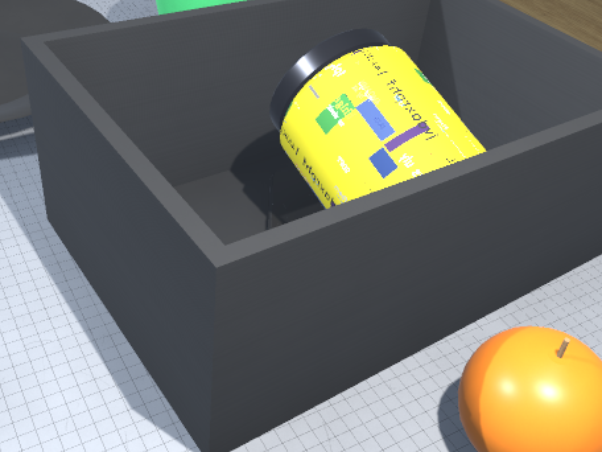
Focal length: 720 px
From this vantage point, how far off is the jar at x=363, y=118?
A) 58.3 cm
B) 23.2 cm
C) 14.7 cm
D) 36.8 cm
D
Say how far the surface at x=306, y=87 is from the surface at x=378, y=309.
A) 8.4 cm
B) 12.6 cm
B
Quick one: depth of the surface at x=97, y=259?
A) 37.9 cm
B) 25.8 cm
A
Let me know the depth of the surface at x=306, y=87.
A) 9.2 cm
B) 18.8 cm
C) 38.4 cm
C
